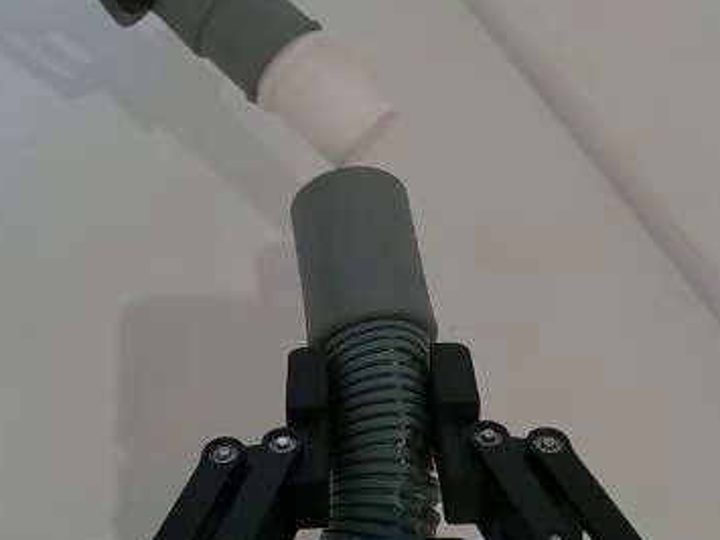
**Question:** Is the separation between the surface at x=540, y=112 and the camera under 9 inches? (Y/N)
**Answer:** N

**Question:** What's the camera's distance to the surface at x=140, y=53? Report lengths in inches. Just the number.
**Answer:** 11.9

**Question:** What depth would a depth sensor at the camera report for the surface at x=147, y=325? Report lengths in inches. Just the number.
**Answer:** 9.5

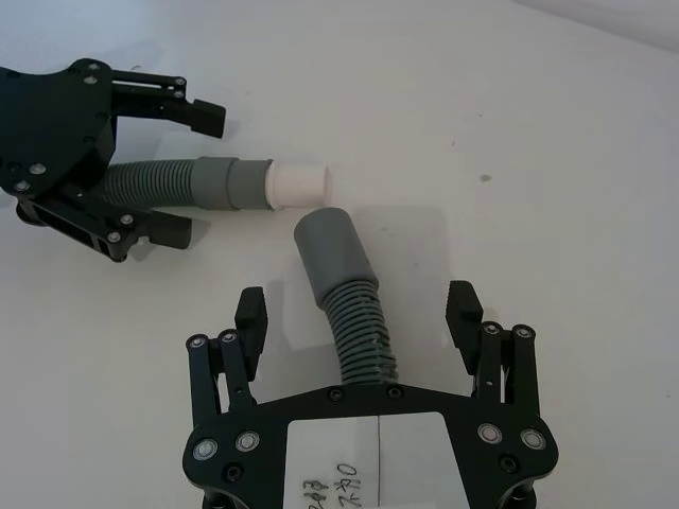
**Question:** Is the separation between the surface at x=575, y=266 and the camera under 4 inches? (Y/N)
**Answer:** N

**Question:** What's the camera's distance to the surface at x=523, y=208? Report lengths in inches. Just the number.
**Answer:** 7.4

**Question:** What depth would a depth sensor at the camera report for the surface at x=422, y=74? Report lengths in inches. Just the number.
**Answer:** 9.3

